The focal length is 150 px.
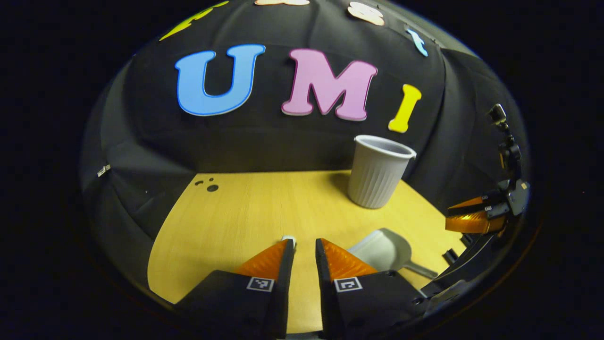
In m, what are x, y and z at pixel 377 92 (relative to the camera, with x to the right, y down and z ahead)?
(0.234, -0.281, 0.358)

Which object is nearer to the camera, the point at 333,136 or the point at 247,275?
the point at 247,275

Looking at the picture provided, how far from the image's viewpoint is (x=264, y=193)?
1.320 feet

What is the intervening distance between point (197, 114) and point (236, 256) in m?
0.389

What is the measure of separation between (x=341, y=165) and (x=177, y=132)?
0.549 meters

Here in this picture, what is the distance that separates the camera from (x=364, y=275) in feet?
0.220

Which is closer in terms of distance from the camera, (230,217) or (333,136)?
(230,217)

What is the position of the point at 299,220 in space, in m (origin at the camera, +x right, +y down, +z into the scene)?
(-0.003, 0.121, 0.327)

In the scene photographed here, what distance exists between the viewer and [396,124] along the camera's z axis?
17.25 inches

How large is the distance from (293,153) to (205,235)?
0.349 metres

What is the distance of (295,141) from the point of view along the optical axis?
16.88 inches

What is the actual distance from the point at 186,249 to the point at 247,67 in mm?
476

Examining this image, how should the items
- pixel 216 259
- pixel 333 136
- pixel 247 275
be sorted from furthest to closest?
pixel 333 136
pixel 216 259
pixel 247 275

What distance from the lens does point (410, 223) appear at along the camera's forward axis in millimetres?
320

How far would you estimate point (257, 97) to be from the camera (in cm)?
32.5

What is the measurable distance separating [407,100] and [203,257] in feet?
2.527

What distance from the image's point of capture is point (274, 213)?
0.340m

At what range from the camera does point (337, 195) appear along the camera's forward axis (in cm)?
42.9

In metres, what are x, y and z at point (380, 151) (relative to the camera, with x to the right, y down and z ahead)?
(0.165, -0.051, 0.281)

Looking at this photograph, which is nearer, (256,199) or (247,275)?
(247,275)

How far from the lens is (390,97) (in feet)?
1.224

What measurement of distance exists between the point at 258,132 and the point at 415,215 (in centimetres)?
54.5

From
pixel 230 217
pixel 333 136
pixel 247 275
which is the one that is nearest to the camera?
pixel 247 275
